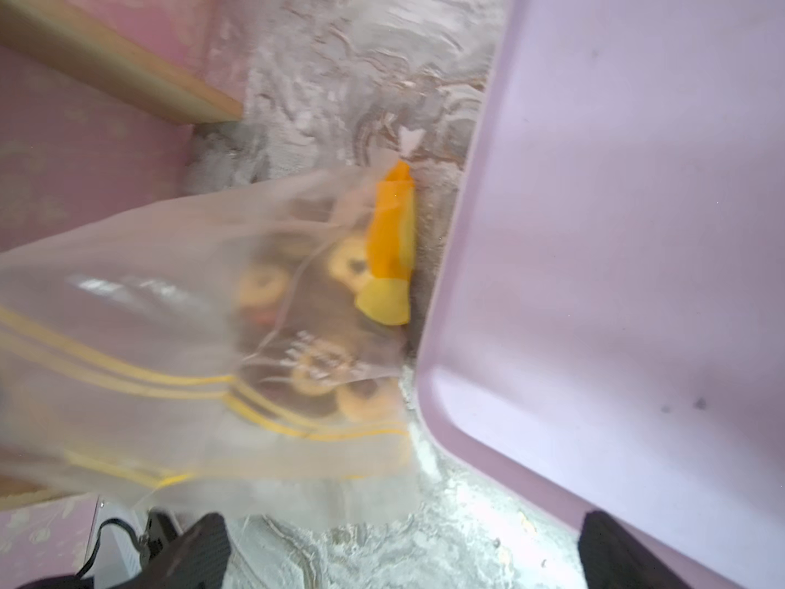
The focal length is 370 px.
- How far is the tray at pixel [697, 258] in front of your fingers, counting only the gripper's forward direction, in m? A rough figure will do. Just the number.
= 0.07
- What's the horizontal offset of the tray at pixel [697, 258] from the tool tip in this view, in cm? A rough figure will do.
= 11 to the right
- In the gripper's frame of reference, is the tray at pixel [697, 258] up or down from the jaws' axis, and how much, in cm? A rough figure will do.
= 5 up
